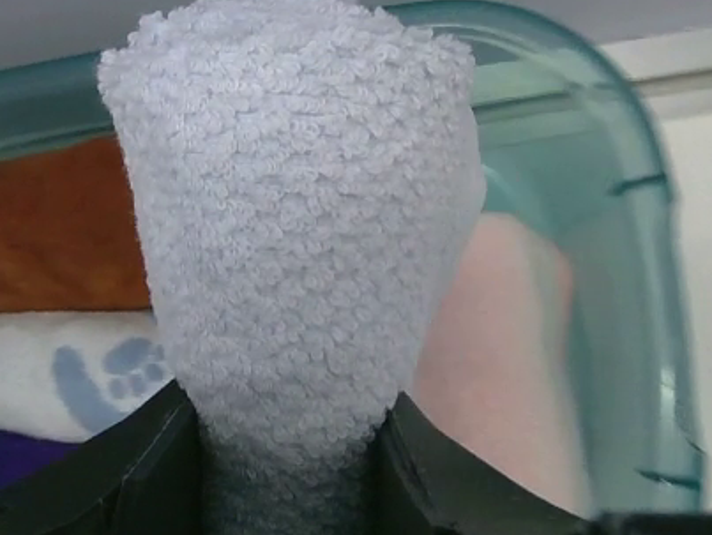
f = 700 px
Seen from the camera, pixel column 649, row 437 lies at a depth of 23.5 centimeters.
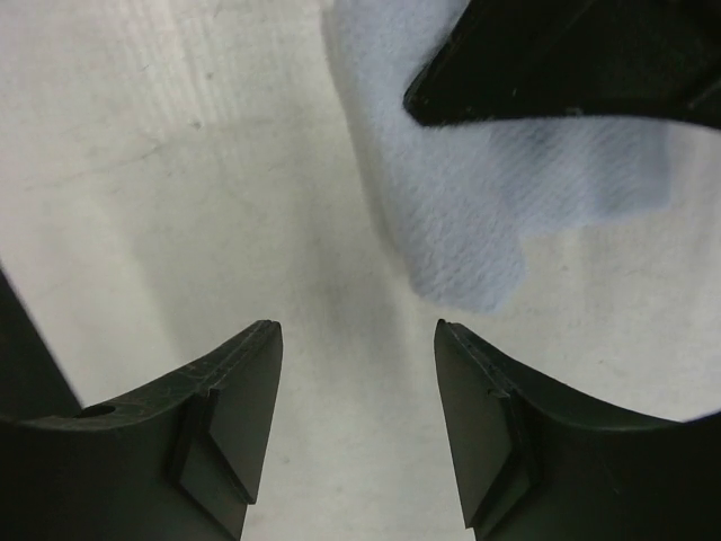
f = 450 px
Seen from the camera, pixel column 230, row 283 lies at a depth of 21.7 centimeters.
